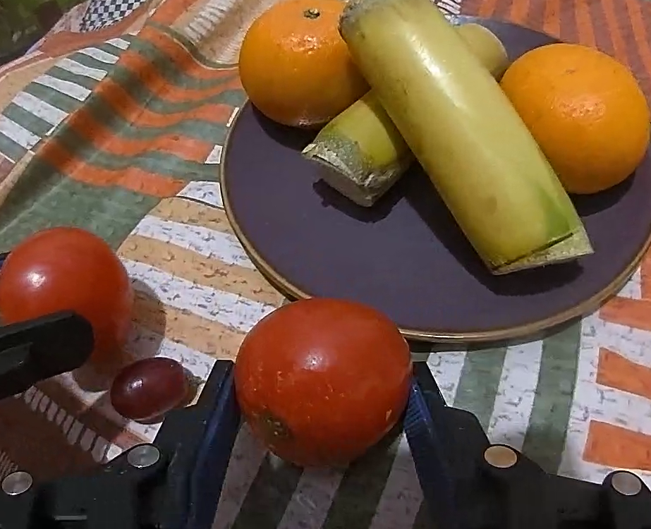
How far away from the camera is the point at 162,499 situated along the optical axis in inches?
2.61

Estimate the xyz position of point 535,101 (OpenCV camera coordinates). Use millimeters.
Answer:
(74, -57, 132)

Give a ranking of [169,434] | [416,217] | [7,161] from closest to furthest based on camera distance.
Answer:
[169,434]
[416,217]
[7,161]

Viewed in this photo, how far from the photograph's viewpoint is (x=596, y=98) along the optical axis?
121mm

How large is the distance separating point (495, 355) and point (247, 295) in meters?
0.087

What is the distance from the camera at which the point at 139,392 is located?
126mm

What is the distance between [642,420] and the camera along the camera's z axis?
0.102 metres

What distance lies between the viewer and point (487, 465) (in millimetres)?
72

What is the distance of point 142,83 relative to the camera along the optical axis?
23.6cm

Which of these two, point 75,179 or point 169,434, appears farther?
point 75,179

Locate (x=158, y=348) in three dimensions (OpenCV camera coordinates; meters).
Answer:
(-0.061, 0.030, 0.149)

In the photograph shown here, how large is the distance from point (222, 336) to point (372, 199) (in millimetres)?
72

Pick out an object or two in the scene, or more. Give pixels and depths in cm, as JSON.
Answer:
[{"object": "dark purple plate", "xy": [386, 260], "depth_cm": 15.3}, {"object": "dark red grape", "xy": [150, 386], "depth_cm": 12.7}]

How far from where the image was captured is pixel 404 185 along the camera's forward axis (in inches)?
6.78

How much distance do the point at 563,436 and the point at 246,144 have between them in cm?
16.8

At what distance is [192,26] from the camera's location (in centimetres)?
24.8

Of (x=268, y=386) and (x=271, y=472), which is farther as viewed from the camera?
(x=271, y=472)

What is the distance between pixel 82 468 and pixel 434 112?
16.7cm
